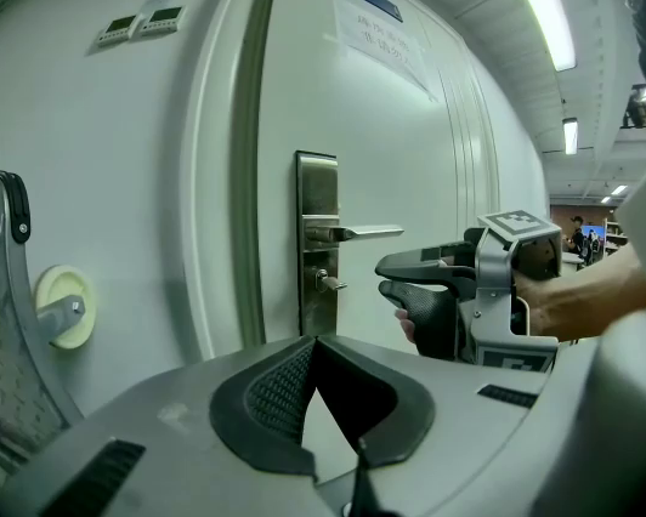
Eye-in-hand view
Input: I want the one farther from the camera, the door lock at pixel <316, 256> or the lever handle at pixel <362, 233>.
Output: the door lock
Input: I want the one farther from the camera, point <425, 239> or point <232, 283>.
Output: point <425, 239>
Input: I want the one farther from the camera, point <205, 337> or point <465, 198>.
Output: point <465, 198>
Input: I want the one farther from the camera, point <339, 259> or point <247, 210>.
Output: point <339, 259>
